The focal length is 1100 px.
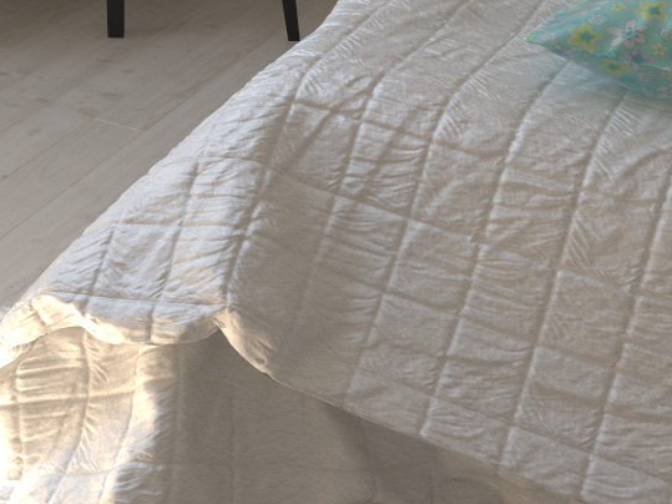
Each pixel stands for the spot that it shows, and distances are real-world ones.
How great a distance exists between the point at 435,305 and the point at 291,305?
0.49 feet

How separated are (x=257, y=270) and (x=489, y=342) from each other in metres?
0.24

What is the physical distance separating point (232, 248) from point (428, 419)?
0.26 m

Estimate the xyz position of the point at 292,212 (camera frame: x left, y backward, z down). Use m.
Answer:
(0.05, -1.16, -0.04)

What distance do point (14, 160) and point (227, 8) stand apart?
0.86 m

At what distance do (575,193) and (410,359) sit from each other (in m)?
0.24

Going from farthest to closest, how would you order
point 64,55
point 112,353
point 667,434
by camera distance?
point 64,55
point 112,353
point 667,434

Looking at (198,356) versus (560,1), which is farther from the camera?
(560,1)

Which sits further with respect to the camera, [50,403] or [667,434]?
[50,403]

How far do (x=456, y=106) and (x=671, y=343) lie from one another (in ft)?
1.05

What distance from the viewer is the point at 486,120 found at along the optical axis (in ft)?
3.75

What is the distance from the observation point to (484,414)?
1122 mm

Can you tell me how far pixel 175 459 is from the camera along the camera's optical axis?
114 cm

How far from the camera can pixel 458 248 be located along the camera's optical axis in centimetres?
114

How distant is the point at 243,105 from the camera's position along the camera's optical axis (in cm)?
120

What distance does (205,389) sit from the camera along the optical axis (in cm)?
118

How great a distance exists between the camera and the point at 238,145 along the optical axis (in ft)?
3.86

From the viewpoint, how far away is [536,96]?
3.86 ft

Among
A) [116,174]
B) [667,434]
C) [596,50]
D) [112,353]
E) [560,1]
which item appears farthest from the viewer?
[116,174]

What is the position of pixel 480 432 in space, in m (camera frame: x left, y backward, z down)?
(-0.14, -1.11, 0.17)

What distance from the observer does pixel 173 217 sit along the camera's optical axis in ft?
3.85

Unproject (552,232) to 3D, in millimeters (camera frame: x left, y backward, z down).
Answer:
(-218, -1107, -19)

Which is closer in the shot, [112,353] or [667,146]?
[667,146]
